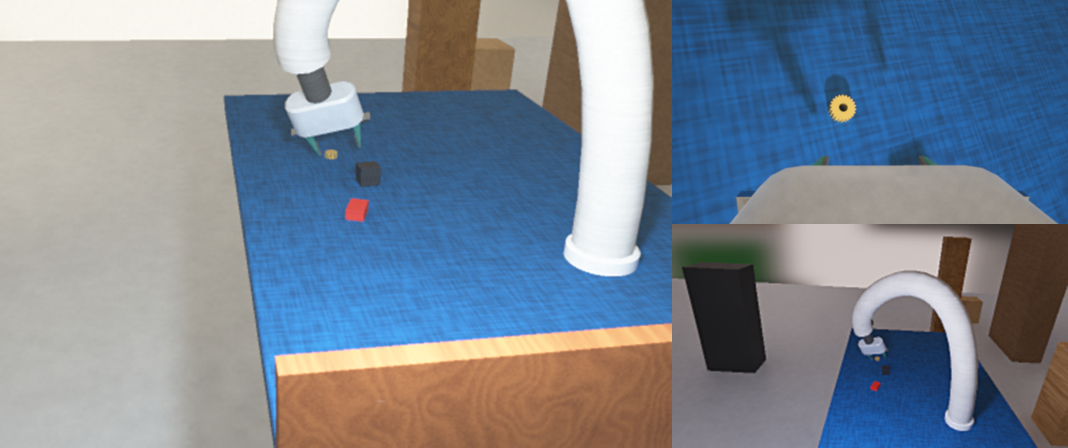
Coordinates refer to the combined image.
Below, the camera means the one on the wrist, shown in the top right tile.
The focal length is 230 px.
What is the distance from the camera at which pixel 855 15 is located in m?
0.216

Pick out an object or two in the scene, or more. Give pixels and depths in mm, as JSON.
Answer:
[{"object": "gear", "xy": [843, 103], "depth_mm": 184}]

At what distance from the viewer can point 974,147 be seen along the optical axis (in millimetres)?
225

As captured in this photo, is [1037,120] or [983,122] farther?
[1037,120]

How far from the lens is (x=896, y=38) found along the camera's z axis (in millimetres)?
225

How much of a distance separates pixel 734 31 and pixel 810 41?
0.190 feet

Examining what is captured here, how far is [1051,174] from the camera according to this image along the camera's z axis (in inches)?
9.76

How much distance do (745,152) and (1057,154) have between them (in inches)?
11.81

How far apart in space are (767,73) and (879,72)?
0.094 meters

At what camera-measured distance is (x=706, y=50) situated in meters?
0.167

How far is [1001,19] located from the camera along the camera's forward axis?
0.278 metres

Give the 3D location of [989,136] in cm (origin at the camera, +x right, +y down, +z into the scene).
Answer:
(11.6, 2.4, 23.4)

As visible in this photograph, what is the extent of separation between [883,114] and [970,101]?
9.4cm

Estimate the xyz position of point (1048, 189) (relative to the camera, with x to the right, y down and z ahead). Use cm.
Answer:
(17.6, 7.7, 24.2)

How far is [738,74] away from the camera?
170 mm

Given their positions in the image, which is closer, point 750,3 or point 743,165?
point 743,165

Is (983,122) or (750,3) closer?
(750,3)

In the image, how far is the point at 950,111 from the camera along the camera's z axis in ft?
0.739
